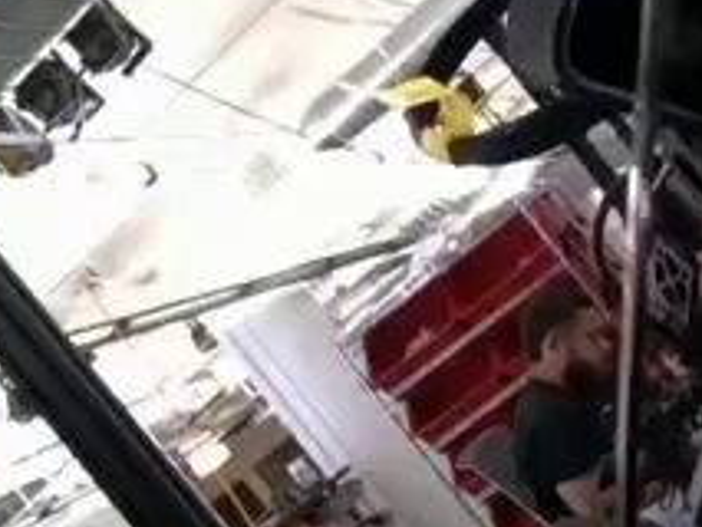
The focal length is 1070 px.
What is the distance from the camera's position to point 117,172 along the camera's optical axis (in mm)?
4654

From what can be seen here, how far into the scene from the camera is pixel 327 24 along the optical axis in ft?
16.458

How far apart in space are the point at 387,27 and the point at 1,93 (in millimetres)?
2218

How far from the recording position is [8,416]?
4761 mm

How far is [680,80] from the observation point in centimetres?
19.7

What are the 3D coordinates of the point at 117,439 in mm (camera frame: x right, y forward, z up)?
(-144, 693, -113)

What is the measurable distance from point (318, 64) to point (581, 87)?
5028mm

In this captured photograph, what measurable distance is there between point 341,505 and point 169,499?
14.735 feet

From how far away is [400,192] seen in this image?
17.151 ft

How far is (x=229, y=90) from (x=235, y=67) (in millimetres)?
120

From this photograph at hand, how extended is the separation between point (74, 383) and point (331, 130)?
15.041ft

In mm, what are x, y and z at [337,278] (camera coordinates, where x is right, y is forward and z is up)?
(-42, 5228, -81)

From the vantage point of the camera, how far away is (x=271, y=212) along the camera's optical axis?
520.6 cm

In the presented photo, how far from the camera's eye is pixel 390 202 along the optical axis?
5233mm

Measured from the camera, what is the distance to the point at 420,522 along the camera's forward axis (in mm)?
4892

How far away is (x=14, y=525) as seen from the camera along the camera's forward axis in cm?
481.7

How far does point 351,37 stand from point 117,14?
1388 mm

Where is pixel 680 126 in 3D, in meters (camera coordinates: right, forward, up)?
(0.064, 0.202, 0.027)
